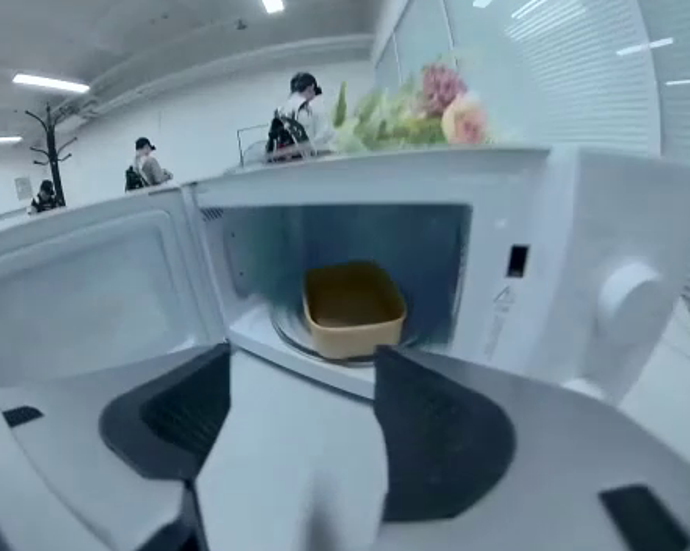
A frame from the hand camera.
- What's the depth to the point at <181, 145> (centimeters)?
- Around 314.4 cm.
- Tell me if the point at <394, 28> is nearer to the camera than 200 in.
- Yes.
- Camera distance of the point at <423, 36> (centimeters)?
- Around 131.8 cm.
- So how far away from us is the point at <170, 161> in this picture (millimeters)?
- Around 3242 mm.
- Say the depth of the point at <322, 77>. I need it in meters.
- Around 2.876 m.
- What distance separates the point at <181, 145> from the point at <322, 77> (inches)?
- Around 107.8 in.
